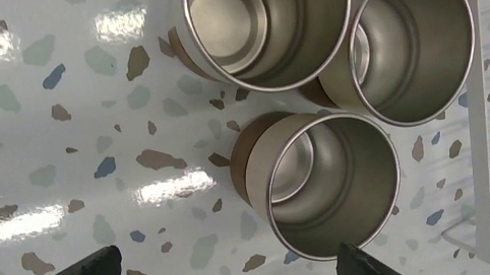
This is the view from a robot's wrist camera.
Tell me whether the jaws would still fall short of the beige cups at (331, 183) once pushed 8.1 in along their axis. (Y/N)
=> N.
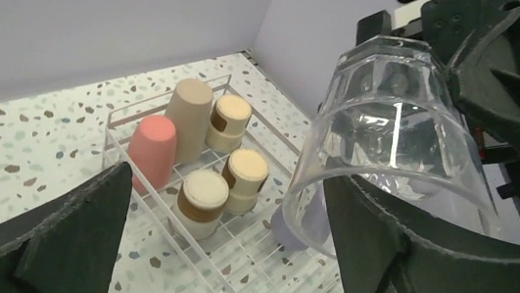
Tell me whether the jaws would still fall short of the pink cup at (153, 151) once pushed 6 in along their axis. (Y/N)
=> Y.
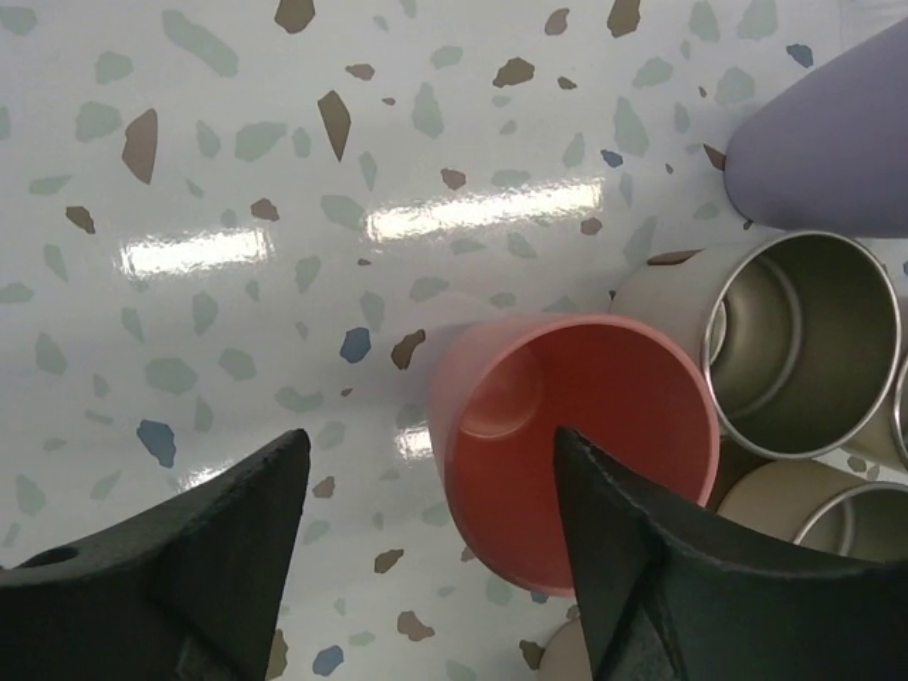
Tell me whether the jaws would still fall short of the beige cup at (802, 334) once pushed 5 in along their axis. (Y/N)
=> N.
